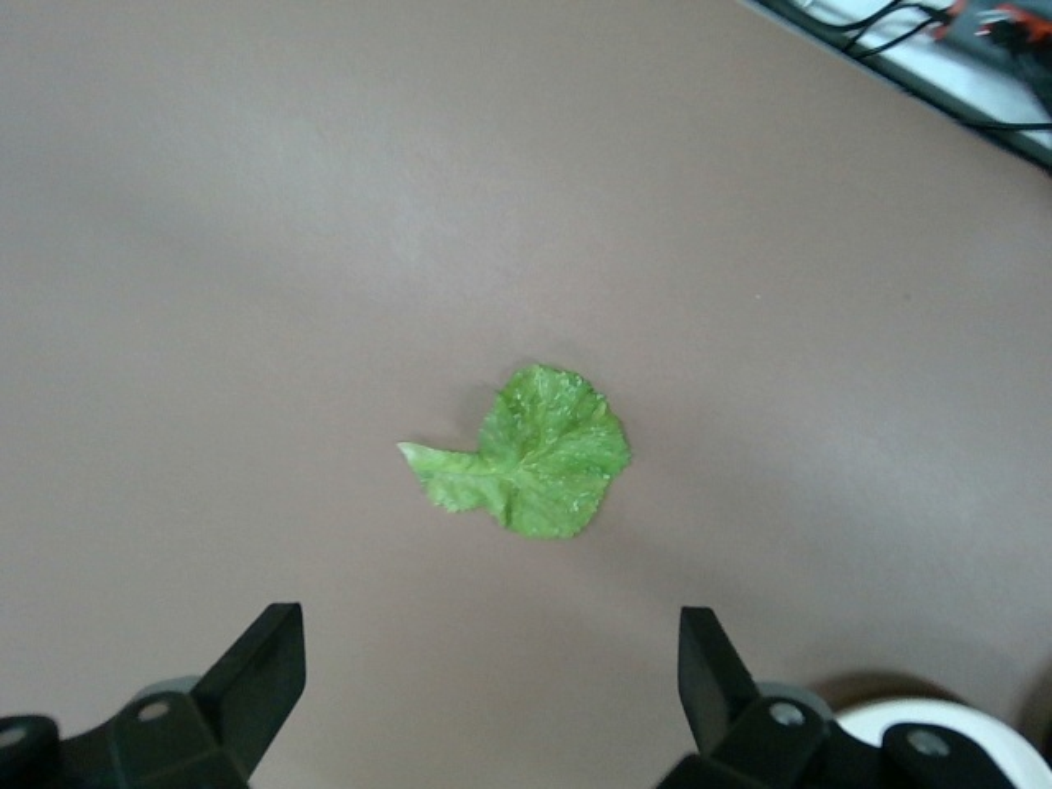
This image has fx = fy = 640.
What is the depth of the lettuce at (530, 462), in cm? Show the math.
True span ≈ 14.7 cm
Opposite edges: (450, 512), (613, 412)
Span in the image = √((613 - 450)² + (512 - 412)²) = 191 px
Distance from the camera = focal length × true span / span in the image = 640 × 14.7 / 191 = 49.3 cm
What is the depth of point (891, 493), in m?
0.476
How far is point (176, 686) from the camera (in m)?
0.119
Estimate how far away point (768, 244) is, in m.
0.460
